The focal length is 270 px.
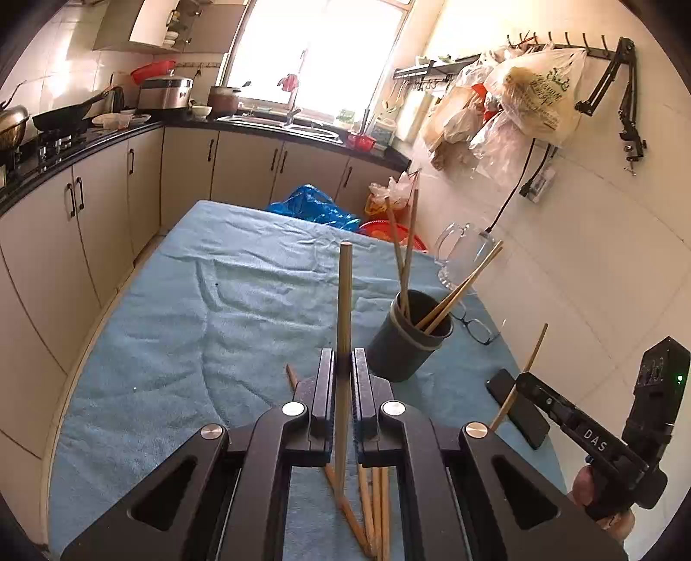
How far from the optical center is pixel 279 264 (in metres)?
0.45

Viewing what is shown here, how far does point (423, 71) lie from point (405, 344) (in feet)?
4.84

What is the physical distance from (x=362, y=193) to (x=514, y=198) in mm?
950

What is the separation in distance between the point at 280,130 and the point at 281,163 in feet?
0.61

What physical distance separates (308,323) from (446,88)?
1.35 metres

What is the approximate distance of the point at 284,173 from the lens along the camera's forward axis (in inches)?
52.77

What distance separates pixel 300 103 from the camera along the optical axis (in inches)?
61.84

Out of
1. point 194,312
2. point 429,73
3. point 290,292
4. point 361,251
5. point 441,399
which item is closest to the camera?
point 194,312

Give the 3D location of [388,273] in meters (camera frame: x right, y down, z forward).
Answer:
(0.093, -0.030, 0.546)

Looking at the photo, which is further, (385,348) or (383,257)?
(383,257)

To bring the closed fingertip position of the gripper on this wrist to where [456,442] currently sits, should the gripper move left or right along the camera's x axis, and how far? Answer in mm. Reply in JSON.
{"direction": "right", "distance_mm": 34}

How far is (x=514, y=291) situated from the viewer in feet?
2.08

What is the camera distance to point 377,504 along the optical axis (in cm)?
19.6

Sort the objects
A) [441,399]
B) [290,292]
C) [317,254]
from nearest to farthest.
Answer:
1. [441,399]
2. [290,292]
3. [317,254]

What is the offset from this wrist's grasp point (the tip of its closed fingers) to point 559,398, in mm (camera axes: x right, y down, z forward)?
(166, 51, 9)

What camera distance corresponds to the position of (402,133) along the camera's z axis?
143.0 centimetres

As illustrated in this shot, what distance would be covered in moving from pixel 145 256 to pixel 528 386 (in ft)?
5.78

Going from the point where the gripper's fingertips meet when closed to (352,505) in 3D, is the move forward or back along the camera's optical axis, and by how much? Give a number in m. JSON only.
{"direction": "forward", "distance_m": 0.063}

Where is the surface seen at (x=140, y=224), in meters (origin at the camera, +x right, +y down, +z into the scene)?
(-1.134, -0.352, 1.130)

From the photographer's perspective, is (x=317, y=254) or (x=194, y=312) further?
(x=317, y=254)

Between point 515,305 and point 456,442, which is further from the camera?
point 515,305

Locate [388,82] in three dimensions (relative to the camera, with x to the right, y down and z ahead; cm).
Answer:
(31.4, -145.2, 144.8)

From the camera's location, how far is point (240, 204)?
4.641ft

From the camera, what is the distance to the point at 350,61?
1.40 m

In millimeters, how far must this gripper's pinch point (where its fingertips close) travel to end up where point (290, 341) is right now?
216

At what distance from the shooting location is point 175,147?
3.650ft

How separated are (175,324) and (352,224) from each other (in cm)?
62.9
